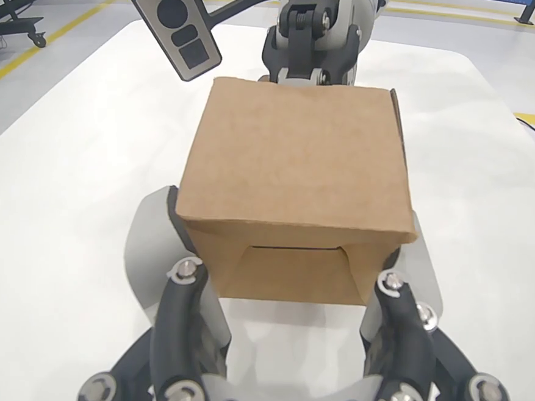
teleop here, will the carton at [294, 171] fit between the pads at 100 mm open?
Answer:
Yes
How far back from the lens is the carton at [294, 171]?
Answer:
0.103 m
